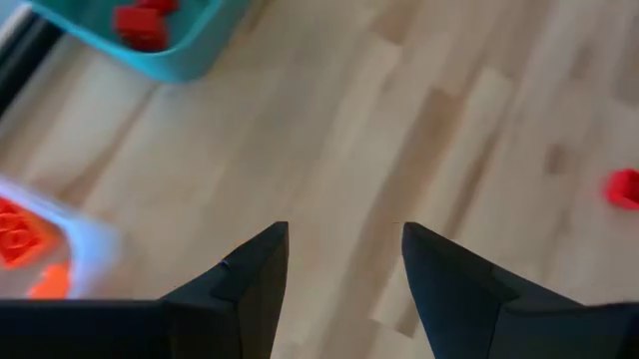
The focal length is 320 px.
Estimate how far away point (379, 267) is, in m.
0.290
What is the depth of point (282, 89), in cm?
30.2
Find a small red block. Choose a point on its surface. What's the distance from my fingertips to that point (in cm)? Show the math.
Where the fingertips would meet: pixel (351, 239), depth ≈ 11.0 cm
Small red block: pixel (622, 187), depth ≈ 31.2 cm
Forward = object depth - fingertip depth = 31.2 - 11.0 = 20.2 cm
Right of the fingertips ≈ 28.3 cm
Down from the fingertips ≈ -1.4 cm
Straight-line distance = sqrt(forward^2 + right^2 + down^2) = sqrt(20.2^2 + 28.3^2 + (-1.4)^2) = 34.8 cm
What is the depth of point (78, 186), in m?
0.270
